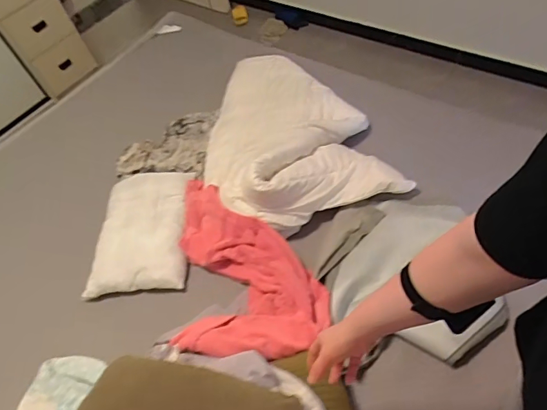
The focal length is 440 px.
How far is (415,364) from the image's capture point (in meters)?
0.917

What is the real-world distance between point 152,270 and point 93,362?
25.2 centimetres

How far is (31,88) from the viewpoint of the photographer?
2.470m

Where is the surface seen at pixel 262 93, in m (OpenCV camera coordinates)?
(-0.035, -0.354, 1.389)

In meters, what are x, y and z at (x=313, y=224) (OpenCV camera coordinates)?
(0.106, 0.052, 1.153)

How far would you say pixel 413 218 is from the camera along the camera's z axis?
1082mm

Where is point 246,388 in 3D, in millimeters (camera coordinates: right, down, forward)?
(-45, 309, 736)

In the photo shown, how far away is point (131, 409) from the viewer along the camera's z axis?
0.662m

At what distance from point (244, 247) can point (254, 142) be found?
14.48 inches

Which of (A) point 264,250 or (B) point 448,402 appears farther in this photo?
(A) point 264,250

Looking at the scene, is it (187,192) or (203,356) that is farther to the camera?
(187,192)

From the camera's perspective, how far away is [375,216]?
3.700 ft

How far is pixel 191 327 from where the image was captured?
96.7cm

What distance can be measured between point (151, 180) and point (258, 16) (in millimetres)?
1544

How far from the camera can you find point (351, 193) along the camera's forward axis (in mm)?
1125

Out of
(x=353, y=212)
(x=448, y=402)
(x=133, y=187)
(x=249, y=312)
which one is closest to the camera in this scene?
(x=448, y=402)

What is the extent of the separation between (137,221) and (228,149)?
0.338 metres

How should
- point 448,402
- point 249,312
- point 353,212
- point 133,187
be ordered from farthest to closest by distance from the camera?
point 133,187, point 353,212, point 249,312, point 448,402

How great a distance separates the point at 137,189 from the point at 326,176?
21.72 inches

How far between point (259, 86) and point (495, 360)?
3.362ft

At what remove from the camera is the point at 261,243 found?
110.3cm

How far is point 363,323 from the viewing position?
0.604 metres

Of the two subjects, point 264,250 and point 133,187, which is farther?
point 133,187
